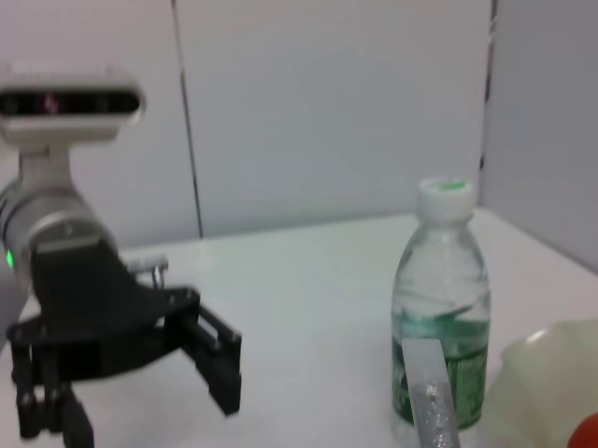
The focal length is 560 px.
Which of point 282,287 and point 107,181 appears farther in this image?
point 107,181

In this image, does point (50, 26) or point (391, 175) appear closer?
point (50, 26)

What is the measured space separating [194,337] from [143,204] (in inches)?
19.76

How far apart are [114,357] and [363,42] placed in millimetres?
563

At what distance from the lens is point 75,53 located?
66.7 centimetres

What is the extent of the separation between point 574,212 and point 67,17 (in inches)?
24.02

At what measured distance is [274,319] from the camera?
0.550 m

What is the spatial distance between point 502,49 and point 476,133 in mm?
116

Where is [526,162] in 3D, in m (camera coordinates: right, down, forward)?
(0.273, -0.077, 0.703)

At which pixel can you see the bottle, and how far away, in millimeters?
[439, 308], 328 millimeters

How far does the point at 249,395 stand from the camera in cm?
44.0

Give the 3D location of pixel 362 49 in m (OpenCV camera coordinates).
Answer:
(0.072, -0.223, 0.717)

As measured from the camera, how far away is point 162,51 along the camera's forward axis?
2.236 ft

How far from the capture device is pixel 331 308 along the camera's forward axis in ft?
1.851

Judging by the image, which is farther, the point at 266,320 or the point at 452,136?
the point at 452,136

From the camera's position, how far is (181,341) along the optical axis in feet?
0.944

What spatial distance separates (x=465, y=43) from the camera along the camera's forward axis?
73.5 centimetres

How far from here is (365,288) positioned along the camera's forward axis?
0.600m
